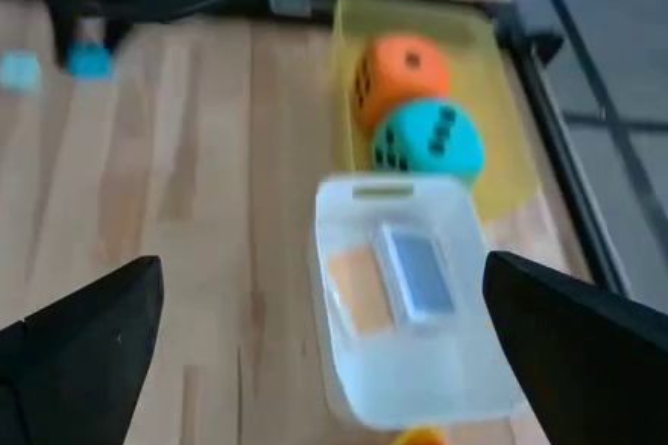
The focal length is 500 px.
Prompt: To center the gripper on the white tray at column 413, row 380, go left or right?
[A] left [B] right
Response: B

Prompt: In the tool frame, what's the up-or-down component of the offset to the white tray at column 413, row 380 from the tool axis?
[A] 0.235m up [B] 0.235m down
Response: B

Prompt: How far does the hand need to go straight ahead to be even with the white tray at column 413, row 380?
[A] 0.616m [B] 0.240m [C] 0.385m [D] 0.986m
Response: B

